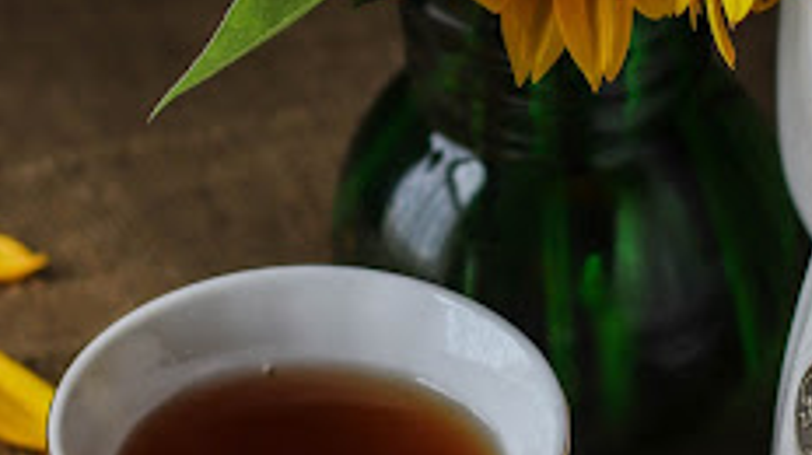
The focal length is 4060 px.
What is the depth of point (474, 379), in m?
0.79
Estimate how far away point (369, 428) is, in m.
0.79
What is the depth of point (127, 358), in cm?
77.8
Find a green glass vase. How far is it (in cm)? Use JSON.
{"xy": [589, 218], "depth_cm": 85.6}
